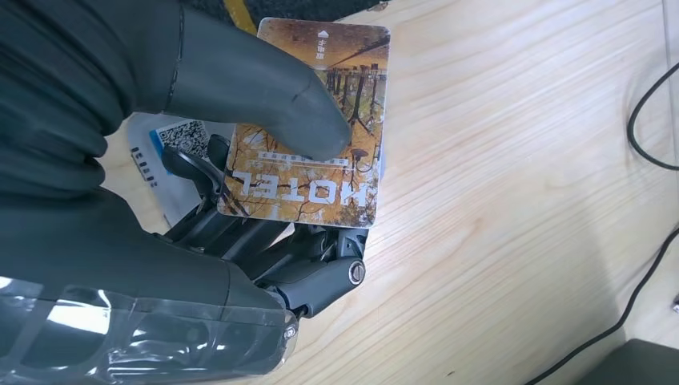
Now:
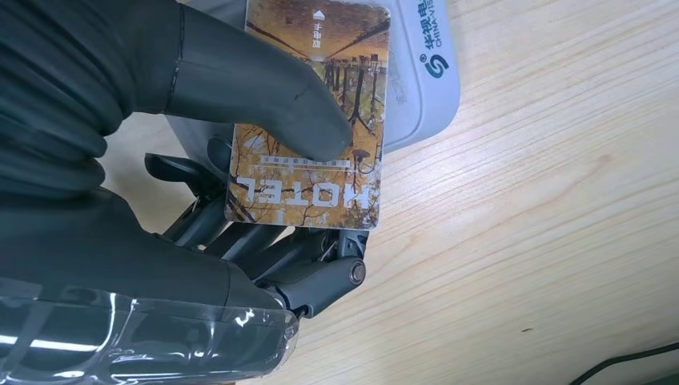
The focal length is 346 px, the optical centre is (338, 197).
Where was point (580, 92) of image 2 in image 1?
[439, 169]
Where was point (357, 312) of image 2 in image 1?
[299, 371]
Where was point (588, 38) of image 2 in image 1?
[436, 135]
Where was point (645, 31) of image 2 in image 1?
[466, 131]
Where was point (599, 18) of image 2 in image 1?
[440, 123]
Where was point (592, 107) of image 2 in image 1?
[448, 178]
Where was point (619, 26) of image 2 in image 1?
[452, 128]
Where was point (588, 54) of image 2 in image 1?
[439, 145]
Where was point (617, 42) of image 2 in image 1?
[453, 137]
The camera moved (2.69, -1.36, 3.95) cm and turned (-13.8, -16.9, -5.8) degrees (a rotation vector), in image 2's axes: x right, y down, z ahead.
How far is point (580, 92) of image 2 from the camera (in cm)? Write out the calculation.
In image 1: (439, 169)
Lens distortion: small
Corrected for the turn = (439, 169) rotated by (13.8, 16.9, 5.8) degrees = (581, 89)
Shift in y = 89 - 92 = -3 px, too small to triangulate
Depth by eye ≈ 17.8 cm
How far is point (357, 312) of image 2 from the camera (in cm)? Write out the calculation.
In image 1: (299, 371)
Lens distortion: small
Corrected for the turn = (299, 371) rotated by (13.8, 16.9, 5.8) degrees = (389, 277)
Shift in y = 277 - 312 = -35 px
Pixels from centre = 277 - 197 = 80 px
Depth = (focal length × move down - pixels from centre × move ahead) / shift = (346 × (-1.36) - 80 × 3.95) / (-35) = (-470.56 - 316) / (-35) = -786.56 / (-35) = 22.5 cm
